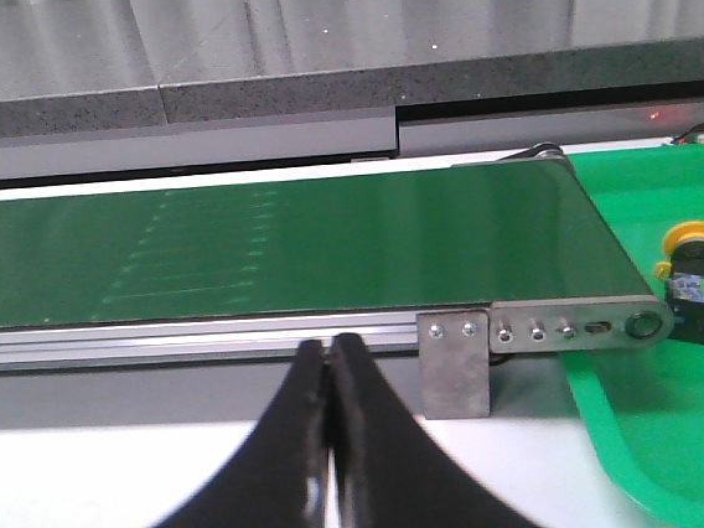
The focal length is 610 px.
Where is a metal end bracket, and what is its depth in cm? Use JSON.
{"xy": [455, 361], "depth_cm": 30.3}
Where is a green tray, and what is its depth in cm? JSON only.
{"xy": [638, 429], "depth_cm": 29.9}
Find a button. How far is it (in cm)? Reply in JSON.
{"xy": [690, 268], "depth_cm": 35.8}
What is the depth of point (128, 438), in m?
0.34
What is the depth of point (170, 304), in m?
0.32
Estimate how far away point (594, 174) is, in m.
0.49
